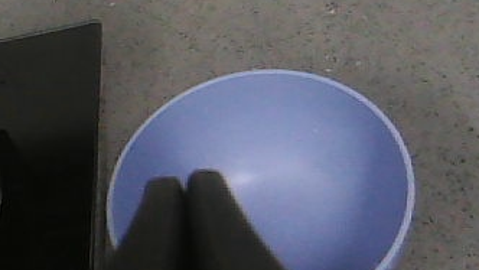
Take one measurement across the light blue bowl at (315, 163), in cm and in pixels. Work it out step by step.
Actual span ≈ 15.0 cm
Opposite edges: (136, 131), (409, 228)
Span in pixels = √((409 - 136)² + (228 - 131)²) = 290 px
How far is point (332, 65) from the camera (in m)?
0.488
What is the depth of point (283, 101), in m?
0.405
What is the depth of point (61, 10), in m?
0.599
